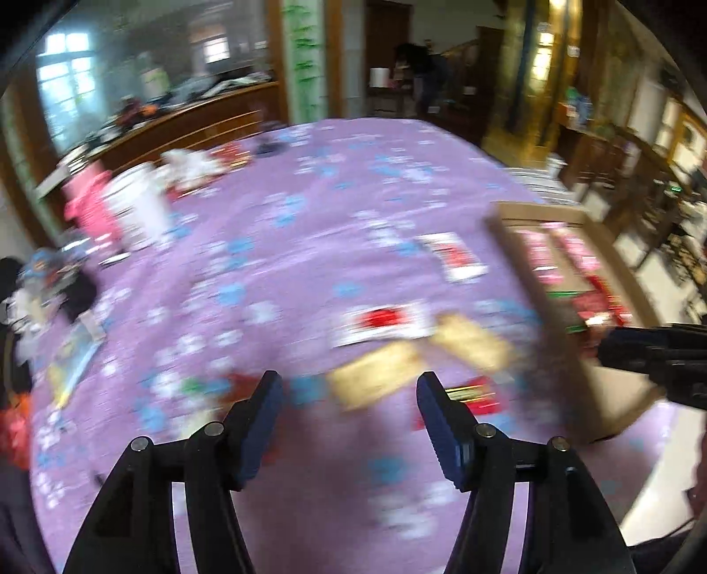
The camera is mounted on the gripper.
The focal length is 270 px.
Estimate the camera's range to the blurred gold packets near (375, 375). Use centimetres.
19.9 centimetres
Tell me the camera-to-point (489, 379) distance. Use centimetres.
20.0 centimetres
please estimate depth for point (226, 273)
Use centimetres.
27.0 centimetres
